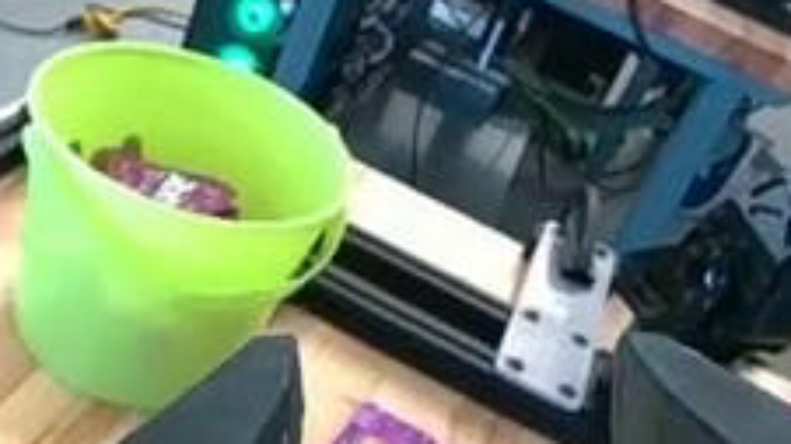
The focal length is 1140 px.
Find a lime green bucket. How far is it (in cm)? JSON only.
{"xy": [180, 222], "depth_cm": 43.2}
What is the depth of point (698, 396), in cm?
9.0
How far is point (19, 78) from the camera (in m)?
2.528
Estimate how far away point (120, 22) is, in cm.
295.9
